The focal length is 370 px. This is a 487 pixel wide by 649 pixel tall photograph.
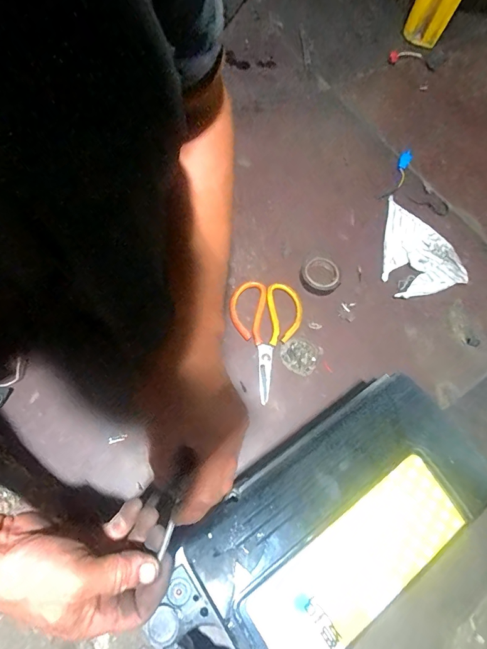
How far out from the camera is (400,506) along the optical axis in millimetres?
360

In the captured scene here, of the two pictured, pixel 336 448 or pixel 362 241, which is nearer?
pixel 336 448

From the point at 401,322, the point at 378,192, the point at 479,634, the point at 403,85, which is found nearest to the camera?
the point at 479,634

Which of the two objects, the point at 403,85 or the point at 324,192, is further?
the point at 403,85

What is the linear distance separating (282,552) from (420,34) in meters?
1.20

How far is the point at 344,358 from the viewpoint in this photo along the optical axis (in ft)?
1.73

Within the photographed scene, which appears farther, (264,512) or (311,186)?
(311,186)

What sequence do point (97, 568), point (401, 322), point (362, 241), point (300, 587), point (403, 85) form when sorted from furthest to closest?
point (403, 85) → point (362, 241) → point (401, 322) → point (300, 587) → point (97, 568)

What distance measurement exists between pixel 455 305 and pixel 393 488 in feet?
1.13

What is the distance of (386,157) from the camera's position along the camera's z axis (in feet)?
2.41

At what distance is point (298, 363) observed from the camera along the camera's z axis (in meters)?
0.53

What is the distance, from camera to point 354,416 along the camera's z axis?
1.316 feet

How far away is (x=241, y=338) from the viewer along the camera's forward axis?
516 mm

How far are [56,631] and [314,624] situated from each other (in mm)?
207

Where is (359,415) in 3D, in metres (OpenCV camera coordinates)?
(0.125, 0.098, 0.402)

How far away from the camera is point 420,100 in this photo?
876 mm

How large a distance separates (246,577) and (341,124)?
2.738 feet

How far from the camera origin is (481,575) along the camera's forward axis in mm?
431

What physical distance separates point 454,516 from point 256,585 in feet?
0.66

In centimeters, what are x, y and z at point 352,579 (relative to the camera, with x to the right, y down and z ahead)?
(9.8, 22.9, 33.5)

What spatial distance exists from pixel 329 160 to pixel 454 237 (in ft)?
0.89

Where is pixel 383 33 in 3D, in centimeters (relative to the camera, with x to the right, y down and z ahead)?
(35.1, -72.7, 93.3)

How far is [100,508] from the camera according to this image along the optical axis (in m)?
0.43
